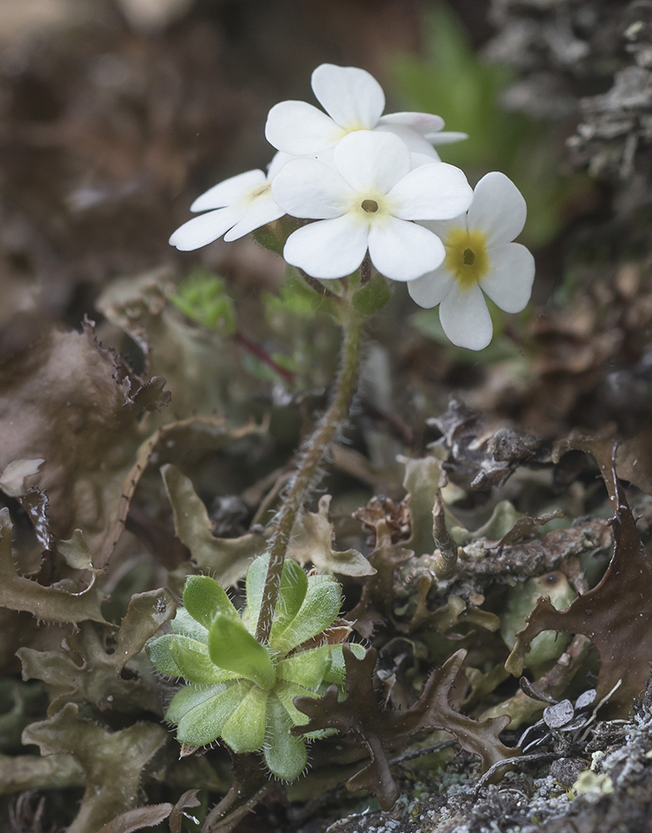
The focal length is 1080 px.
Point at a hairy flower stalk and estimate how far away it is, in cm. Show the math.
Position in the image: (310, 465)
Endpoints: (256, 637), (360, 316)
Size in pixels = sqrt((360 - 256)^2 + (637 - 316)^2) = 337 px
Actual size ≈ 1.8 cm
Distance from the camera = focal length * actual size / size in pixels = 1080 * 1.8 / 337 = 5.8 cm
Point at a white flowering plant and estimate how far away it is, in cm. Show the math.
Position in the image: (343, 251)
Endpoints: (234, 747), (401, 116)
Size in pixels = sqrt((401 - 234)^2 + (747 - 116)^2) = 653 px
Actual size ≈ 3.3 cm
Distance from the camera = focal length * actual size / size in pixels = 1080 * 3.3 / 653 = 5.5 cm
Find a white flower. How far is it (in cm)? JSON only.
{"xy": [368, 209], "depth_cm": 5.3}
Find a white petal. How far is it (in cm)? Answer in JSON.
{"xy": [432, 193], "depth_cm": 5.1}
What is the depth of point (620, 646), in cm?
5.5
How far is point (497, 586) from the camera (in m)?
0.060
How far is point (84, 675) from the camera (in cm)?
5.8
